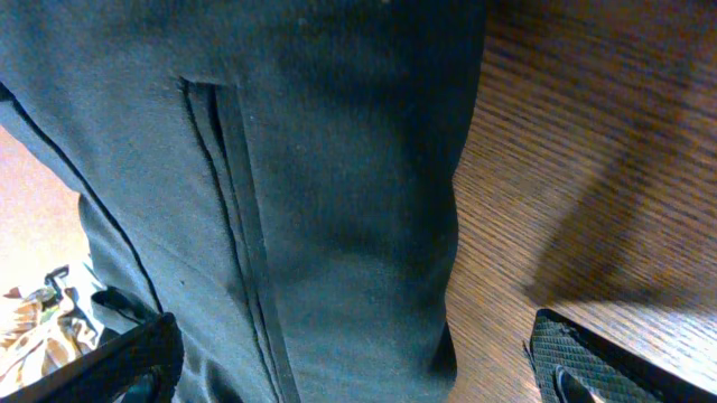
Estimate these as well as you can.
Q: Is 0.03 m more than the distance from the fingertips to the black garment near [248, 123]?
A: no
